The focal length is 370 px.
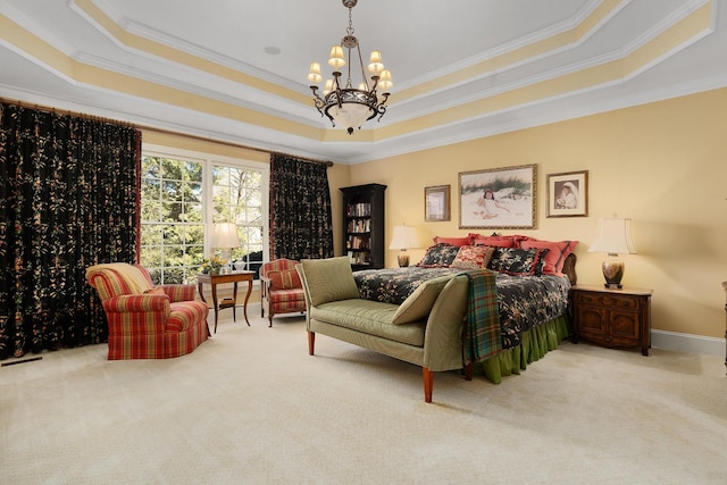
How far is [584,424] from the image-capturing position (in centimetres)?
229

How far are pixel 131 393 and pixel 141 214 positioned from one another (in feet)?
8.73

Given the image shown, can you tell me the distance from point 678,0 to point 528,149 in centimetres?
212

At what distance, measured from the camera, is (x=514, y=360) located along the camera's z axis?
10.4ft

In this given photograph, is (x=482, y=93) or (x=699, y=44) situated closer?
(x=699, y=44)

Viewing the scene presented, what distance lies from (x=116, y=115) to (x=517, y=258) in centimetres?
501

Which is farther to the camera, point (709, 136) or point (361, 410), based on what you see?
point (709, 136)

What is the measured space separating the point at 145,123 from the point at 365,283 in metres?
3.47

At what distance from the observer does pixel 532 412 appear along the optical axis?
8.01ft

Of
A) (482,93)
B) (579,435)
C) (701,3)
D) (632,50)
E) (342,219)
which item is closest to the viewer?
(579,435)

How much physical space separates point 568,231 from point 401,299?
2496 millimetres

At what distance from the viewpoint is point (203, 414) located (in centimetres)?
245

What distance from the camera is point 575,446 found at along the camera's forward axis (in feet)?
6.72

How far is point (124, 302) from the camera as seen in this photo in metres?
3.50

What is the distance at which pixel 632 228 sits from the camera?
4.07 metres

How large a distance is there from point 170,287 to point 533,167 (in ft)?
15.5

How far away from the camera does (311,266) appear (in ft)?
12.2

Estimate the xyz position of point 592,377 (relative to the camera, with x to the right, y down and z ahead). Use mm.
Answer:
(1888, 1115, 3047)

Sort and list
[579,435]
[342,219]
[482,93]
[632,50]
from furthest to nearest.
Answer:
[342,219] → [482,93] → [632,50] → [579,435]

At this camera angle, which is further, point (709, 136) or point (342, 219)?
point (342, 219)

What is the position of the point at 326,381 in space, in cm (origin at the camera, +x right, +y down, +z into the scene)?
(-30, 113, 302)

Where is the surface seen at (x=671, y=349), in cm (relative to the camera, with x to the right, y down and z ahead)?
(319, 111, 382)

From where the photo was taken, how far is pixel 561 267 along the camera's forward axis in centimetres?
423
